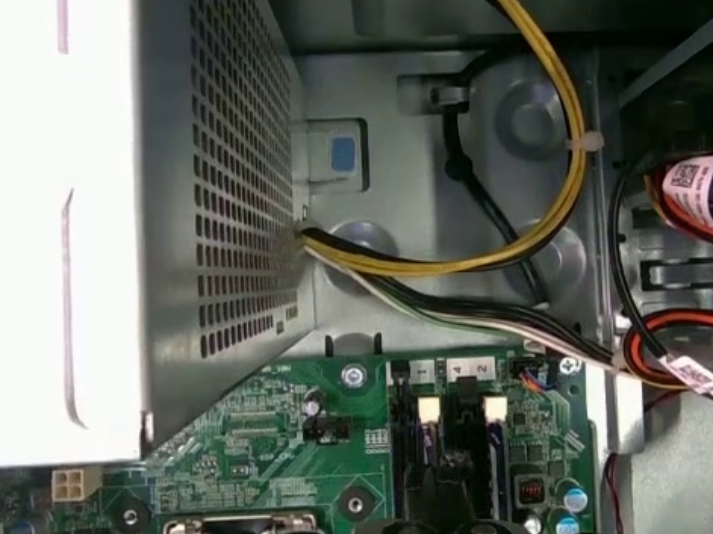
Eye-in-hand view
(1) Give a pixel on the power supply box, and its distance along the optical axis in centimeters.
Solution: (99, 158), 6.5 cm
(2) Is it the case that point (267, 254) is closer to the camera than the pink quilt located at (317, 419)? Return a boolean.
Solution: No pink quilt visible.
